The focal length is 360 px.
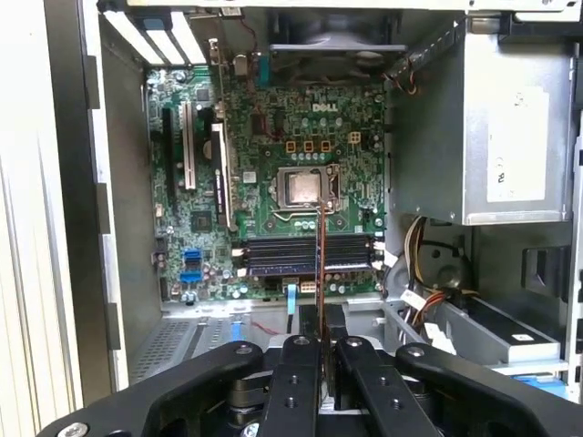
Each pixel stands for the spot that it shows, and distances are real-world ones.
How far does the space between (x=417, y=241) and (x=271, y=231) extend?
0.533ft

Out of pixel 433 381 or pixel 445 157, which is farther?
pixel 445 157

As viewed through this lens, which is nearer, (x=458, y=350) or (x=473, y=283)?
(x=458, y=350)

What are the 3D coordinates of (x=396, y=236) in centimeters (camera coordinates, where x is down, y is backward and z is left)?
(1.6, -40.8, -11.8)

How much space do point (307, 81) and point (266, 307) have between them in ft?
0.806

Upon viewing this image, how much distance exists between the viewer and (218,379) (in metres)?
0.098

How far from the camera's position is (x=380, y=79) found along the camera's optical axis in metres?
0.369

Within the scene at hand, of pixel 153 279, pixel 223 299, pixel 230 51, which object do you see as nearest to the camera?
pixel 230 51

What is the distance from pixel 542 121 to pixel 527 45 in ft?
0.171

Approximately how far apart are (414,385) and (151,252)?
32.0cm

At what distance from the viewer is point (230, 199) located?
0.311 m

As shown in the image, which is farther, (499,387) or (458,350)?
(458,350)

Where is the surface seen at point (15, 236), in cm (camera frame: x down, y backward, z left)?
(1.5, -37.8, 29.3)

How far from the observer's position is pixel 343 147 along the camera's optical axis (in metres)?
0.383

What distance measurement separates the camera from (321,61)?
0.266 meters

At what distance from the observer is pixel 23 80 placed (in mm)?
362

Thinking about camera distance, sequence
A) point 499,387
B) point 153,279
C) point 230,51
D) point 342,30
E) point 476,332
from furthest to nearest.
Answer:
point 153,279, point 230,51, point 476,332, point 342,30, point 499,387

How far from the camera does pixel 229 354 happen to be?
0.354 ft

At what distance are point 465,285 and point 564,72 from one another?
248 mm

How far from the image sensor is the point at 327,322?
0.149 meters

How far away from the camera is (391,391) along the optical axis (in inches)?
3.34

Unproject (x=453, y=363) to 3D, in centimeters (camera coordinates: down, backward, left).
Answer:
(4.1, -10.2, -4.6)

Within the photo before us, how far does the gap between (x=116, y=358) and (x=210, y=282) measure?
0.159 metres
